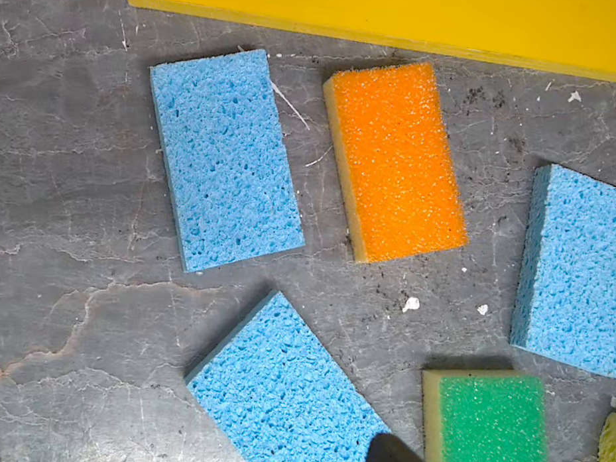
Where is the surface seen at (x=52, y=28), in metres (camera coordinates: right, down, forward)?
(-0.158, -0.120, 0.244)

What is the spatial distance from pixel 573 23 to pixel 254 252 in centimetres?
29.0

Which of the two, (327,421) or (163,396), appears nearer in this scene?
(163,396)

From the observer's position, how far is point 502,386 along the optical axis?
32.1cm

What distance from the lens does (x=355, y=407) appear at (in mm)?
284

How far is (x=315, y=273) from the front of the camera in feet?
0.98

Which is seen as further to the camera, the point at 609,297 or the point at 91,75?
the point at 609,297

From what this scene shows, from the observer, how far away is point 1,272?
222mm

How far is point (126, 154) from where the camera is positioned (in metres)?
0.26

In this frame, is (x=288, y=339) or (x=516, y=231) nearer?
(x=288, y=339)

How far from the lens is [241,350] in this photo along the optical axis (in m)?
0.26

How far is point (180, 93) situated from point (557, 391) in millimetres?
314

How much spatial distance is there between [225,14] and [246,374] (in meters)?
0.21

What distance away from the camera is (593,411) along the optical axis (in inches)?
14.59

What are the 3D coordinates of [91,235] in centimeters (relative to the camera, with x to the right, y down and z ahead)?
(-12.9, 0.3, 24.4)

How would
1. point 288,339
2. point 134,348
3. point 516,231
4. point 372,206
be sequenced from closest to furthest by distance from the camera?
point 134,348
point 288,339
point 372,206
point 516,231

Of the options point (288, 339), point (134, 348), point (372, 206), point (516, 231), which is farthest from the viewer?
point (516, 231)

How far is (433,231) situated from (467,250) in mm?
45

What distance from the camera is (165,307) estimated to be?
25.9 cm

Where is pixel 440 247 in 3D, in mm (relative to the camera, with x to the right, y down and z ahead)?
(77, 9, 313)

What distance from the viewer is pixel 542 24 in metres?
0.37

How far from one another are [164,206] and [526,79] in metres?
0.28

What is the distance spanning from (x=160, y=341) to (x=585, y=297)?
0.28 m
